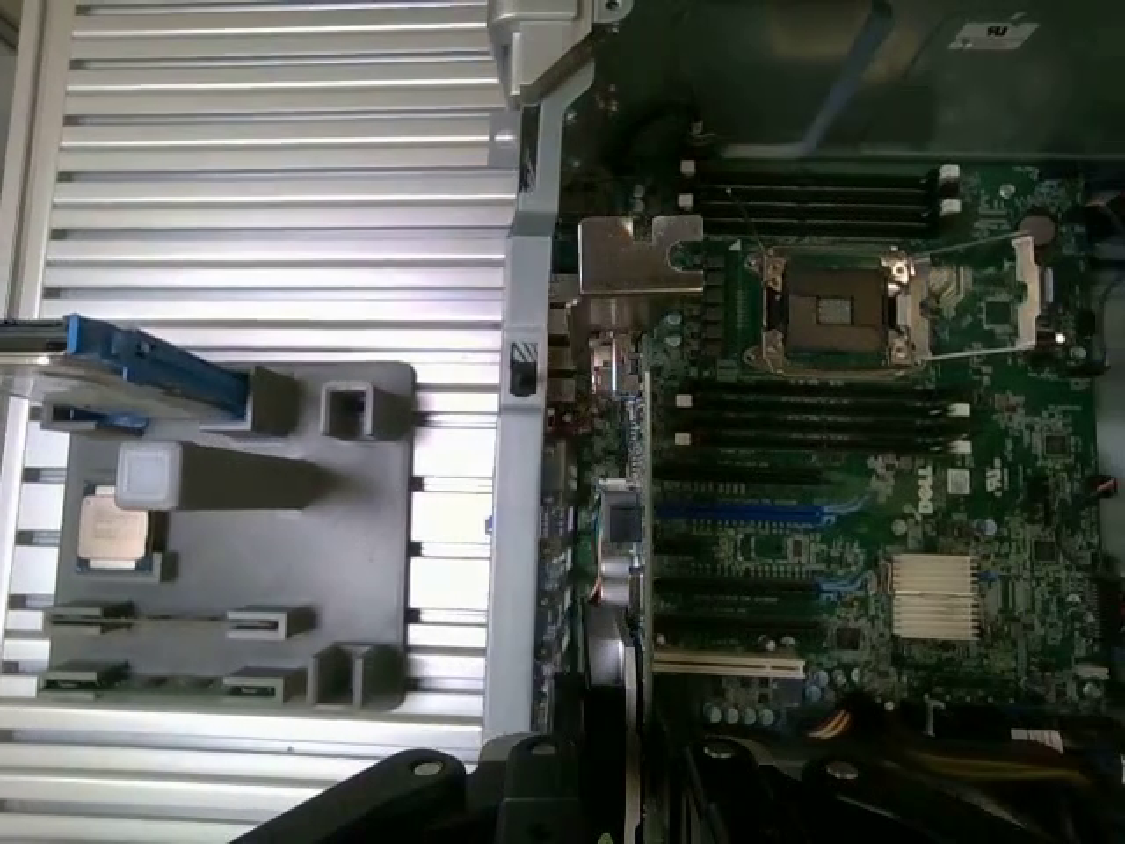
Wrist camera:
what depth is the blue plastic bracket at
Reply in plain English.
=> The distance from the camera to the blue plastic bracket is 30.4 cm.
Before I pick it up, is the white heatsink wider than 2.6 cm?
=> yes
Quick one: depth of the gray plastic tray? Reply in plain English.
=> In camera coordinates, the gray plastic tray has a depth of 41.5 cm.
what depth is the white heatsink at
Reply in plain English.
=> The white heatsink is at a depth of 36.4 cm.
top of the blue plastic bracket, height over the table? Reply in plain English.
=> Measured up from the table, the highest point of the blue plastic bracket is at 16.9 cm.
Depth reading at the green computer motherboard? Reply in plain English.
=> From the lens, the green computer motherboard is about 38.4 cm away.
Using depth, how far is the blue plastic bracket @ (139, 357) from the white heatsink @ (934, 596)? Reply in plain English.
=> The direct distance between the blue plastic bracket @ (139, 357) and the white heatsink @ (934, 596) works out to 40.7 cm.
